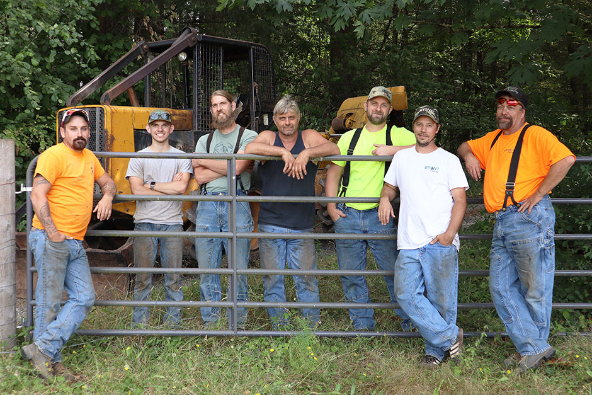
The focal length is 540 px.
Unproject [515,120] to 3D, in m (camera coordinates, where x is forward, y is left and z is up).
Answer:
(3.96, -1.60, 0.56)

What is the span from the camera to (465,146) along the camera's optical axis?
4.30 m

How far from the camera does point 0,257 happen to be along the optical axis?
4.01 m

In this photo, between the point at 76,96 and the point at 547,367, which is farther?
the point at 76,96

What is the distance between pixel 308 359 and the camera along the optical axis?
12.8ft

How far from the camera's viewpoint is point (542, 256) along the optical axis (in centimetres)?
386

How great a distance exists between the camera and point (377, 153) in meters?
4.29

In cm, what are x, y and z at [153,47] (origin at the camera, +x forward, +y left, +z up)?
(795, 208, 220)

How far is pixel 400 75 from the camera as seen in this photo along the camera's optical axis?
14055mm

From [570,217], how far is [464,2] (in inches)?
91.3

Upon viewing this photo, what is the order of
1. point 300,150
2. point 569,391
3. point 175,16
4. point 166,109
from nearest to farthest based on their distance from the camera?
point 569,391, point 300,150, point 166,109, point 175,16

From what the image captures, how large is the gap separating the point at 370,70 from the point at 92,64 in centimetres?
708

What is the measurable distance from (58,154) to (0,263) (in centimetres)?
97

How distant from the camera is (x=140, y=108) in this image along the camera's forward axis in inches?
267

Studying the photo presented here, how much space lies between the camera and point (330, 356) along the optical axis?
399 cm

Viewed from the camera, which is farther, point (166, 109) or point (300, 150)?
point (166, 109)

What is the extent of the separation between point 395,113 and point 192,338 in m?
7.23

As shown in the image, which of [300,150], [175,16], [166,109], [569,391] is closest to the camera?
[569,391]

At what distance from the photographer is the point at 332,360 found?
156 inches

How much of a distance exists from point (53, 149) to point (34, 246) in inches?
27.4

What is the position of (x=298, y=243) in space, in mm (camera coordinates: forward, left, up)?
(4469, -18, -379)

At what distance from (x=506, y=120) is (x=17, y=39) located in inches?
265
